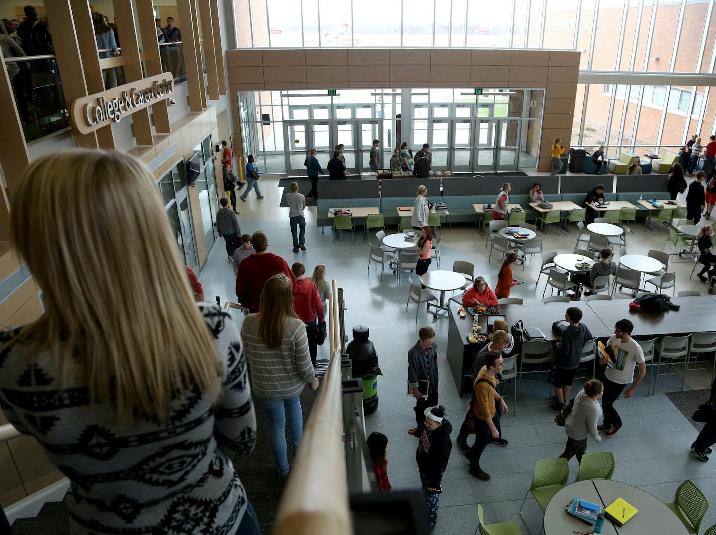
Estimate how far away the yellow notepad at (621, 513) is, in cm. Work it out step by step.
Endpoints: (610, 504), (631, 519)
Real size ≈ 24.3 cm
Size in pixels = √((631 − 610)² + (519 − 504)²) = 26 px
Focal length ≈ 490 px
Depth = focal length × real size ÷ size in pixels = 490 × 24.3 ÷ 26 = 458.0 cm
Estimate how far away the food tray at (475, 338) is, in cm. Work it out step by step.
Endpoints: (466, 337), (488, 337)
Real size ≈ 32.5 cm
Size in pixels = 488 − 466 = 22 px
Depth = focal length × real size ÷ size in pixels = 490 × 32.5 ÷ 22 = 723.9 cm
